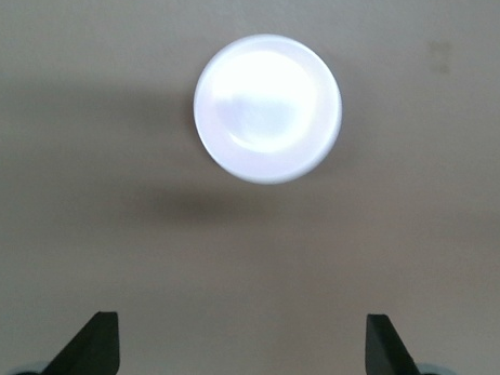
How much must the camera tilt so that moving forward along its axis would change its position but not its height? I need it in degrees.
69
